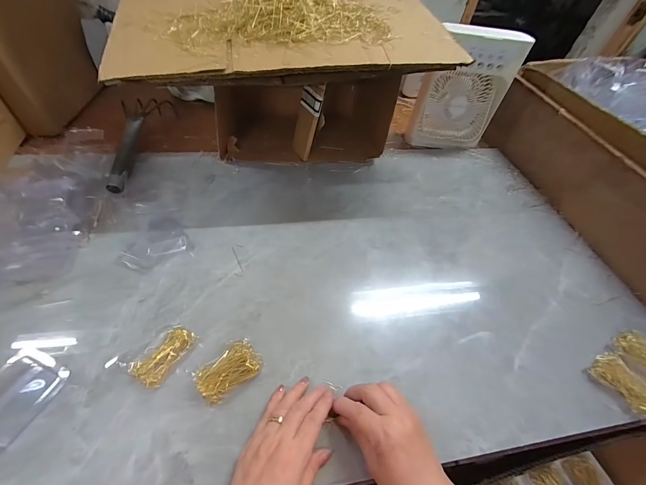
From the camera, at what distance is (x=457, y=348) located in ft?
1.34

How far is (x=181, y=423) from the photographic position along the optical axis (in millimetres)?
316

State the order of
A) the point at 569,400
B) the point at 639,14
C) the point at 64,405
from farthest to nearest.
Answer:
the point at 639,14 > the point at 569,400 > the point at 64,405

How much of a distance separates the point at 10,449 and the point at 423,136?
0.88 metres

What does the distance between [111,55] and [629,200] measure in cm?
87.6

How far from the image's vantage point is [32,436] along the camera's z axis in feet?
0.99

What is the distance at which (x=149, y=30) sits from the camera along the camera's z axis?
1.417 feet

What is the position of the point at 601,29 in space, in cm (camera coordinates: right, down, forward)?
(113.1, -86.6, 116.2)

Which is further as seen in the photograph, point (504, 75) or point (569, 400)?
point (504, 75)

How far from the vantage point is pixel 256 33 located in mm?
426

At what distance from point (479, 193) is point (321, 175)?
1.148 feet

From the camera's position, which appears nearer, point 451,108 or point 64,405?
point 64,405

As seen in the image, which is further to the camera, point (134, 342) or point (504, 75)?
point (504, 75)

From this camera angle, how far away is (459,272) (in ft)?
1.60

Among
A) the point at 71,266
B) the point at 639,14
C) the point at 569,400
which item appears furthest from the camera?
the point at 639,14

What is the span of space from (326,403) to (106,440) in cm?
23.7

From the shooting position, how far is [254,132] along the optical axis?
73.3 cm

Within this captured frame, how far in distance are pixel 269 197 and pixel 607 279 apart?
642mm

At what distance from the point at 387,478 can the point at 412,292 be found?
24.7 centimetres

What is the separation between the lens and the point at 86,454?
29.7 centimetres

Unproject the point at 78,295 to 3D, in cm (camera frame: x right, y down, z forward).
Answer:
(-35.1, 7.5, 41.1)

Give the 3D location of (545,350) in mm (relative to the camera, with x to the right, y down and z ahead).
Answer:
(323, 157, 416)

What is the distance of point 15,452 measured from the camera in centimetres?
29.3
